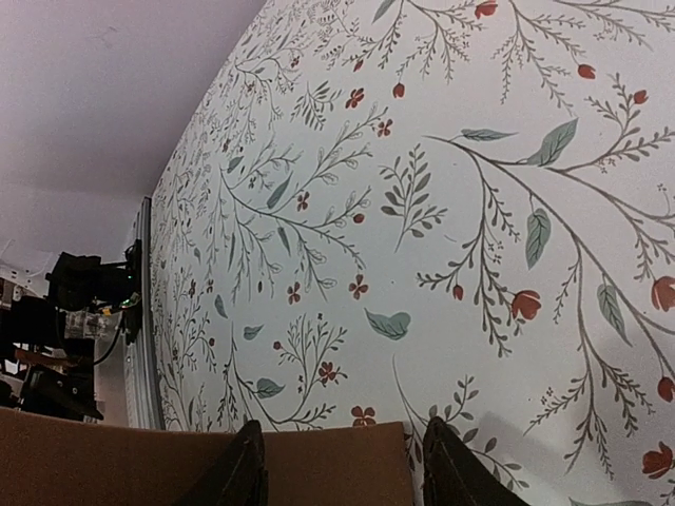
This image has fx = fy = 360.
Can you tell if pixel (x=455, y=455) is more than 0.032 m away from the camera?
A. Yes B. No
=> A. Yes
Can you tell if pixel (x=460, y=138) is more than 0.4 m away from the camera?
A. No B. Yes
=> A. No
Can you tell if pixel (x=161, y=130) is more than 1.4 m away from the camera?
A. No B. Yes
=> A. No
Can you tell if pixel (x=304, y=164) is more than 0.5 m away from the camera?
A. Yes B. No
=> B. No
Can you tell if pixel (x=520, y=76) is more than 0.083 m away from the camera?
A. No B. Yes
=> B. Yes
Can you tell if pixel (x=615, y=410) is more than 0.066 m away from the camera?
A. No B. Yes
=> B. Yes
